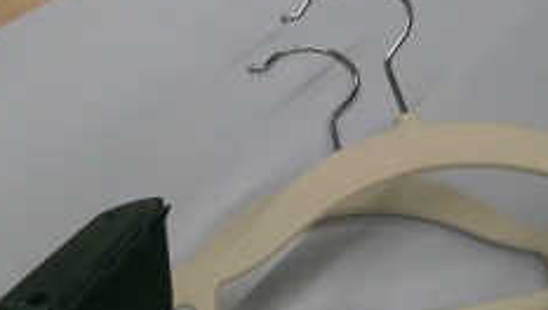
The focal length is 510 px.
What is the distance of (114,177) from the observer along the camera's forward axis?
0.717 ft

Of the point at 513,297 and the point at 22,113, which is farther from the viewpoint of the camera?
the point at 22,113

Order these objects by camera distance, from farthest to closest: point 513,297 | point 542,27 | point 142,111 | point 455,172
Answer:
point 542,27, point 142,111, point 455,172, point 513,297

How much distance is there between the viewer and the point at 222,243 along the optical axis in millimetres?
192

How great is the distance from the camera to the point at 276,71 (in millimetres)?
253

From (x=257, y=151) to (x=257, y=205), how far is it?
28mm

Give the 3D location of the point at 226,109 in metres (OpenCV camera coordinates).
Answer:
(-0.021, -0.021, 0.239)

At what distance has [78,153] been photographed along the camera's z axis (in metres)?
0.226

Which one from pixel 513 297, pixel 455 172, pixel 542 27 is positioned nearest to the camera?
pixel 513 297

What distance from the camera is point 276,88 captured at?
0.807ft

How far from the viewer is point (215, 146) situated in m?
0.227

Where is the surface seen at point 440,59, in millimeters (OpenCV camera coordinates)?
(84, -48, 255)

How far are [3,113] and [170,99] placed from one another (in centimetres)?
7.3

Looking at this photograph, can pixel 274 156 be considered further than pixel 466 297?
Yes

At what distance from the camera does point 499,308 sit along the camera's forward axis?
0.578ft

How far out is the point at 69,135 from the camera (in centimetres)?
23.2

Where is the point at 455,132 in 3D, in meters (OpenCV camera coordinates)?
(0.059, -0.007, 0.162)

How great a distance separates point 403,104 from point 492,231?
0.244ft

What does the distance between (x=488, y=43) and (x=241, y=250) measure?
175 mm

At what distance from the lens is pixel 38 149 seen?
22.8cm

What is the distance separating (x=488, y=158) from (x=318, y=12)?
14.9cm

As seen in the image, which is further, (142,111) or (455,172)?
(142,111)

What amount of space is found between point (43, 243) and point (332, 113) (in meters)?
0.131
